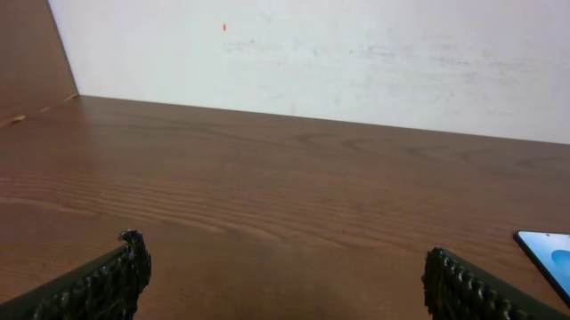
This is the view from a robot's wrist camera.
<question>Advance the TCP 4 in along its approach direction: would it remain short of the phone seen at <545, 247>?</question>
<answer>Yes</answer>
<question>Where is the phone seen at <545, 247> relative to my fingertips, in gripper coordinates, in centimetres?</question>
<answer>It's 29.1 cm to the right, 15.8 cm down and 17.7 cm forward in the gripper's frame.</answer>
